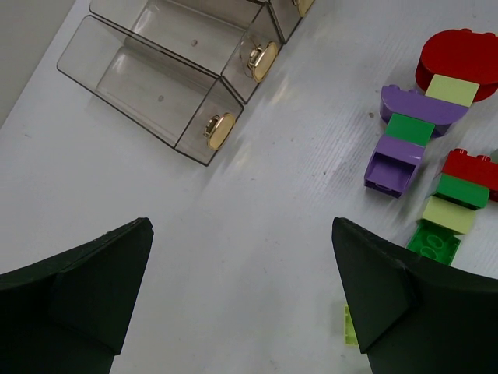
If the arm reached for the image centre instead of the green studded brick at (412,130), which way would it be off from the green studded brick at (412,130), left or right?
left

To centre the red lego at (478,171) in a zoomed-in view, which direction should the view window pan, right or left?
right

